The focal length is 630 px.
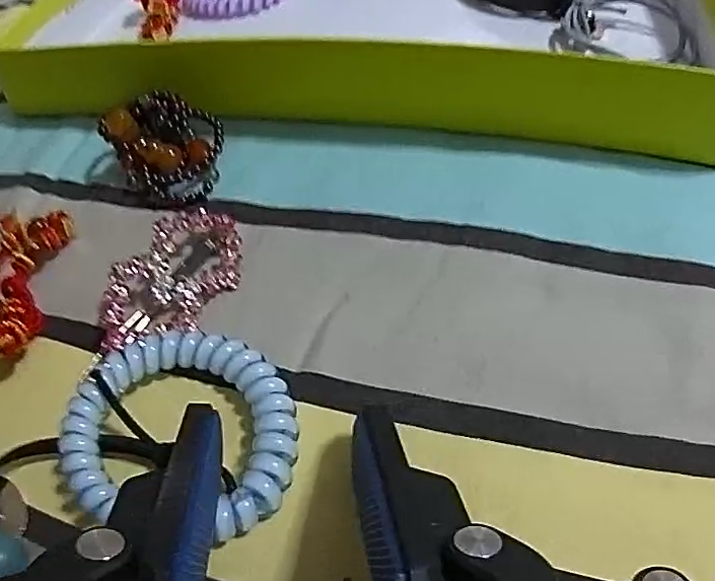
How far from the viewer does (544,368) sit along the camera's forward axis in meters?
0.139

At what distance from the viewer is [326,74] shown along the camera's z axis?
7.19 inches

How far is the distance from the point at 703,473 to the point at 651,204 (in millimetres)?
81

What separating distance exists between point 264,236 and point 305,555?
89mm

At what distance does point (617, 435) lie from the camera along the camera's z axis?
4.99 inches

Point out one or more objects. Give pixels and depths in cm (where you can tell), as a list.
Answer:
- blue coil [175,429]
- striped bedspread [640,318]: 14.4 cm

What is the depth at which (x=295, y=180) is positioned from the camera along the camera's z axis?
18.6 centimetres

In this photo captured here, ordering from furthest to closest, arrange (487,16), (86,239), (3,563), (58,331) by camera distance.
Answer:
(487,16) → (86,239) → (58,331) → (3,563)

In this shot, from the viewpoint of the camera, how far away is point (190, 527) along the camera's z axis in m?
0.082

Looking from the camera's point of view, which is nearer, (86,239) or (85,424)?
(85,424)

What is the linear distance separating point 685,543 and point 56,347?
0.528 ft

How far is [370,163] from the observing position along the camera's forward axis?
0.613 feet

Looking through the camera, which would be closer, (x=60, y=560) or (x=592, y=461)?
(x=60, y=560)

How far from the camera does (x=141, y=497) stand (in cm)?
8.8

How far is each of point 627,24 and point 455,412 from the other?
188mm

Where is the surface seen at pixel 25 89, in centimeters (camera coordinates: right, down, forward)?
(-13.1, -8.0, 21.4)

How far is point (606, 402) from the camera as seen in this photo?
132mm

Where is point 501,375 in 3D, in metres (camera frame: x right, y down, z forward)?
(0.033, 0.019, 0.139)
